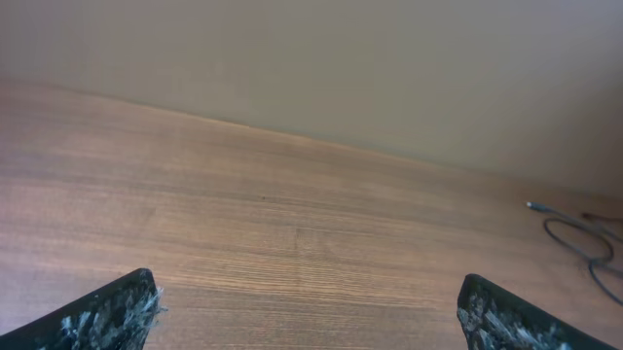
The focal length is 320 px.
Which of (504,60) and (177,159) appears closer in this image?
(177,159)

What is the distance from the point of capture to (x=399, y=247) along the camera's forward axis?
40.9 cm

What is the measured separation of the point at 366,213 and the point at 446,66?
35.1cm

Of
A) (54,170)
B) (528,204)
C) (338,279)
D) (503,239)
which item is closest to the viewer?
(338,279)

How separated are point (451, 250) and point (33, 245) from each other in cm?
46.5

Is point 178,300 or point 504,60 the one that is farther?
point 504,60

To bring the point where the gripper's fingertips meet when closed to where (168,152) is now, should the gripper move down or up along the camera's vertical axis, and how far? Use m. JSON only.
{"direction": "up", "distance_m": 0.068}

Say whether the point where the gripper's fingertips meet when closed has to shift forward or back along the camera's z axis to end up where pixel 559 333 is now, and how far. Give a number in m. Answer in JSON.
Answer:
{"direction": "back", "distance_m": 0.035}

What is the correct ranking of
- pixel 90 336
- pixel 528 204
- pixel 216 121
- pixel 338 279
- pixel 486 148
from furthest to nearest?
pixel 486 148 > pixel 528 204 > pixel 216 121 > pixel 338 279 > pixel 90 336

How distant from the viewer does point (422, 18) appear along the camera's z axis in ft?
1.81

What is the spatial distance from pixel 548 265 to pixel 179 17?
690 mm

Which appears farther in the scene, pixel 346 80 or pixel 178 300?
pixel 346 80

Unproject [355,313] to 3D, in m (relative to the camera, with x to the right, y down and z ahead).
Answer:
(0.042, 0.133, 0.303)

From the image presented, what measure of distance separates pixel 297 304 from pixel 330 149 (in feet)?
1.19

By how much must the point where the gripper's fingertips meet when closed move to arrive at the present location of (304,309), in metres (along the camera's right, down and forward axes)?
(-0.006, 0.090, 0.196)

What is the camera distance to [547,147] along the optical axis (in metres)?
0.73

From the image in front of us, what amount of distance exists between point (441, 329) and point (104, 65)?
24.73 inches

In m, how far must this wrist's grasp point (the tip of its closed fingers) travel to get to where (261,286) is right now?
0.22

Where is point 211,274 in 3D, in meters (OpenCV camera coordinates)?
(-0.095, 0.093, 0.298)

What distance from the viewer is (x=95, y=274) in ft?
0.87

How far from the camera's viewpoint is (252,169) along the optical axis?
474mm

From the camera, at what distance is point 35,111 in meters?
0.45

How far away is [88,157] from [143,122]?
131mm

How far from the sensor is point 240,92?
0.59 metres

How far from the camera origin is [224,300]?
0.28 m

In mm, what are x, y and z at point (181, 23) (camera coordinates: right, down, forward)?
(-214, -249, 512)

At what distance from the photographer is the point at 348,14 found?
0.54 metres
